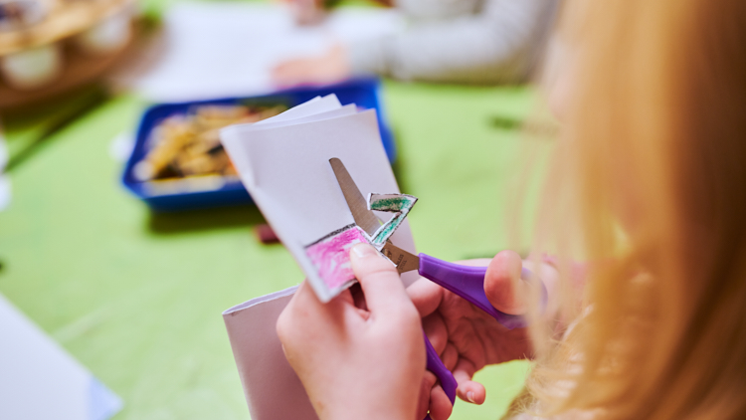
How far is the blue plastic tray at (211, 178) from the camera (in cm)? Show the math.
Edges: (122, 171), (393, 135)
True size ≈ 37.9 cm
Apparent size = √((393 - 122)² + (171 - 135)²) = 273 px
Focal length ≈ 450 px
Depth = focal length · true size / apparent size = 450 · 37.9 / 273 = 62.5 cm
